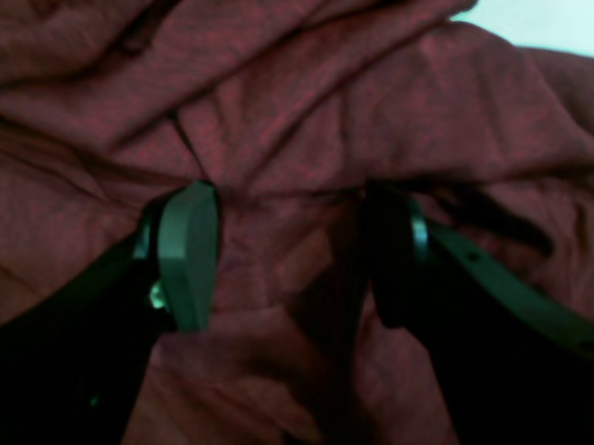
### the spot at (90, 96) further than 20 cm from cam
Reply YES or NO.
NO

